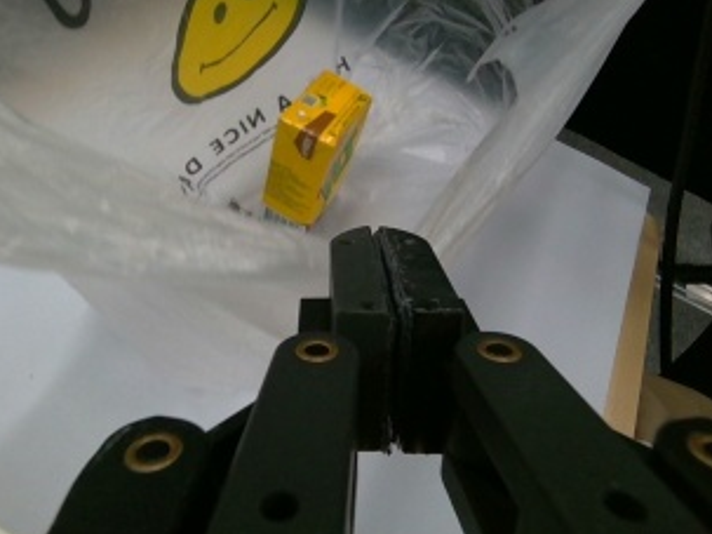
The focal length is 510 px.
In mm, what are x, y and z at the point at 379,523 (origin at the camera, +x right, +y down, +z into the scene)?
(14, 153, 307)

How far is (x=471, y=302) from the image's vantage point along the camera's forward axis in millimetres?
408

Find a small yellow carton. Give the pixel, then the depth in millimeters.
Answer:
[316, 147], 318 millimeters

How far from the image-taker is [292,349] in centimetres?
7.6

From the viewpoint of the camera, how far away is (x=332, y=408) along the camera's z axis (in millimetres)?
63

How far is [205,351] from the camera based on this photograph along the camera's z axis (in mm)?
330

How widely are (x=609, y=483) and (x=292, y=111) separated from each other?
29.6 centimetres

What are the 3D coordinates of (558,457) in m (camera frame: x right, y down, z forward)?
(0.021, 0.020, 0.056)

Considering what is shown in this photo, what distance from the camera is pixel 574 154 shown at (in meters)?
0.53

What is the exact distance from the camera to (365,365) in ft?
0.27

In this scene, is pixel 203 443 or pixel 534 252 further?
pixel 534 252

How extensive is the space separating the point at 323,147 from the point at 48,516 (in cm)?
26.0

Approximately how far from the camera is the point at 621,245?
0.48 m

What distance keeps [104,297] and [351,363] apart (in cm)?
29.6

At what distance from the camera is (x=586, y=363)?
1.329ft

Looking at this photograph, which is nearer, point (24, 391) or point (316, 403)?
point (316, 403)

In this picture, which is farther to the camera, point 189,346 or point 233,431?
point 189,346

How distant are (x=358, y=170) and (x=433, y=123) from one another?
9.5 centimetres
